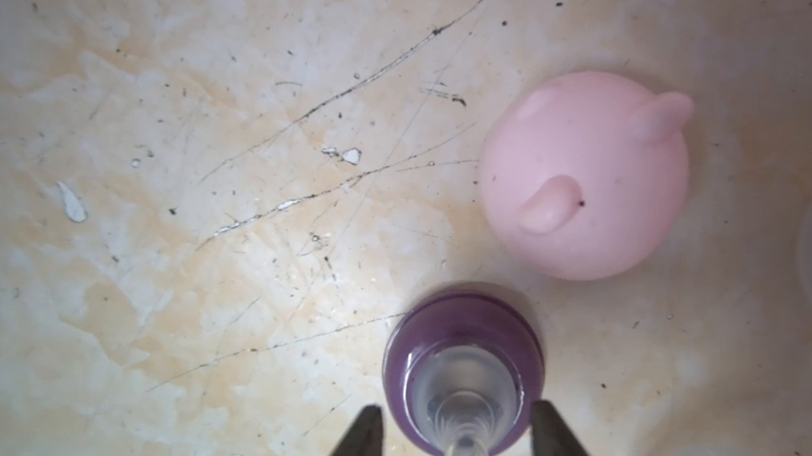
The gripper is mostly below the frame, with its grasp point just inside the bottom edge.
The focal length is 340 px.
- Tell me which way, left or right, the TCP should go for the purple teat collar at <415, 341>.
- left
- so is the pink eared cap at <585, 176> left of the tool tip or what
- nope
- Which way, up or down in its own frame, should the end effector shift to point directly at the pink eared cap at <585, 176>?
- up
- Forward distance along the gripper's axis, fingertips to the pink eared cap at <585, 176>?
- 2.8 centimetres
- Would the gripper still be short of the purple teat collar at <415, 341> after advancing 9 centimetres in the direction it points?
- nope
